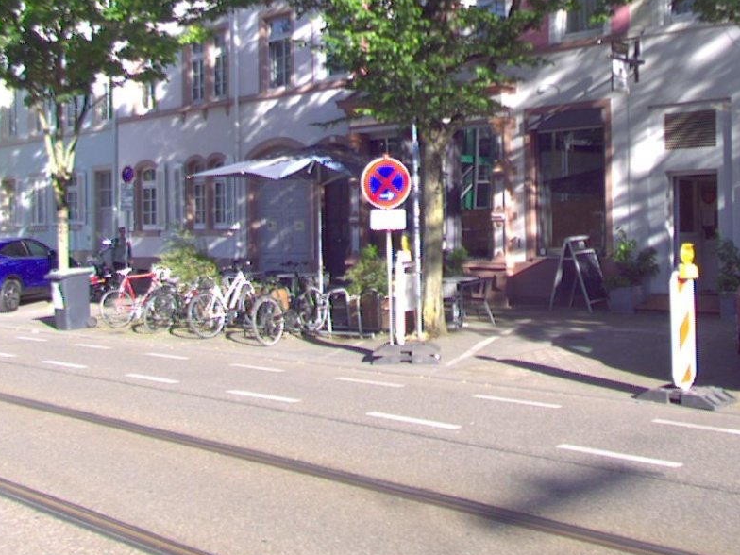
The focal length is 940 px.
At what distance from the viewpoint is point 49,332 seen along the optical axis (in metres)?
14.8

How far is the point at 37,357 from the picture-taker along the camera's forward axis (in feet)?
37.5

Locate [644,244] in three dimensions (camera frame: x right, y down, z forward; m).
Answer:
(4.75, -0.54, 15.91)

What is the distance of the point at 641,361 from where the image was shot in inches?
384

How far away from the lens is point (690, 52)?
1511cm

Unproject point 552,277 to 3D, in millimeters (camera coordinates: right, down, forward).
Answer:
(3413, -1, 17352)

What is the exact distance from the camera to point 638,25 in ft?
51.8

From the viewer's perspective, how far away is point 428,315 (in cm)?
1339

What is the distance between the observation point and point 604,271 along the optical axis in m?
16.2

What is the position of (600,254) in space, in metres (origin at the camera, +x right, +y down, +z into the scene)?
(4.13, -0.40, 16.51)

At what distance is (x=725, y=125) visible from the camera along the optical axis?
1481 cm

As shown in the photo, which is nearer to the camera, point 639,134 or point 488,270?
point 488,270

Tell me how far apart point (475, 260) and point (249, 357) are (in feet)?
25.9

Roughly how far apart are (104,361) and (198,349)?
58.1 inches

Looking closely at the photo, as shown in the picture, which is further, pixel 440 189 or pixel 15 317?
pixel 15 317

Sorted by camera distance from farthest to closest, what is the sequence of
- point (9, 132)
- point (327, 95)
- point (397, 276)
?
point (9, 132) → point (327, 95) → point (397, 276)

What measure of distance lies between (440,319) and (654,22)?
259 inches

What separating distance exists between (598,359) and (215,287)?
7.00m

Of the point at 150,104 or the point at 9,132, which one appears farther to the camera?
the point at 9,132

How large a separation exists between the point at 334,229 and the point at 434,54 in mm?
9841

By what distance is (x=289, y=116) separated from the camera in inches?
895

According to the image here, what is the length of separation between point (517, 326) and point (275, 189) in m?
11.7

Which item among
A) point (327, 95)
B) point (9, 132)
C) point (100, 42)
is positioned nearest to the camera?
point (100, 42)
